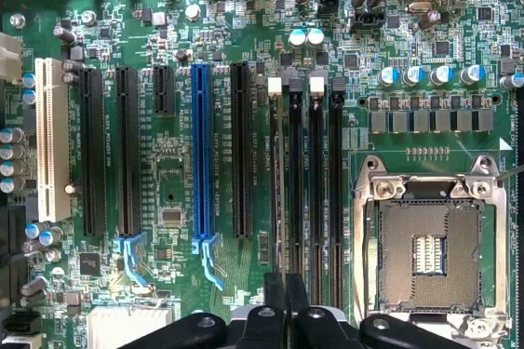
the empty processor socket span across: 4.9 centimeters.
